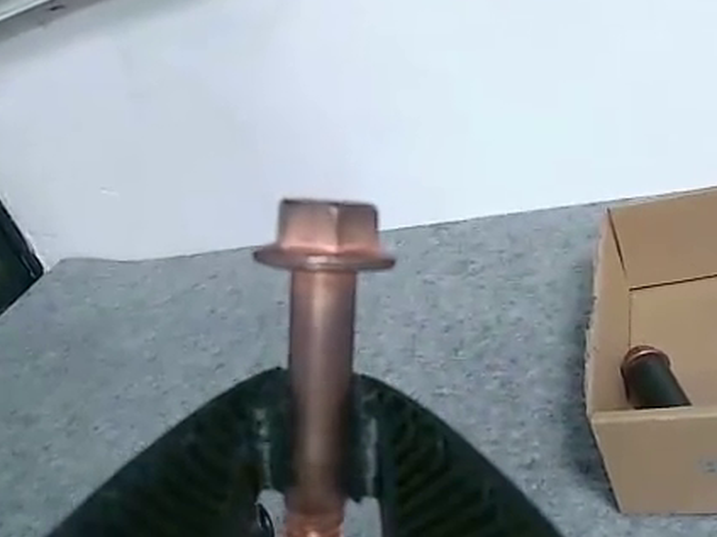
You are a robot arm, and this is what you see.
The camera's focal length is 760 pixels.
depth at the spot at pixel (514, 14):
457 millimetres.
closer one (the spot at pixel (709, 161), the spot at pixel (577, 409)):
The spot at pixel (577, 409).
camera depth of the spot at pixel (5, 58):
620 millimetres.
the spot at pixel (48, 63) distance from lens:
606 millimetres.
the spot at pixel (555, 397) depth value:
366 millimetres.
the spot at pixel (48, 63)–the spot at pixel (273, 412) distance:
575 millimetres.
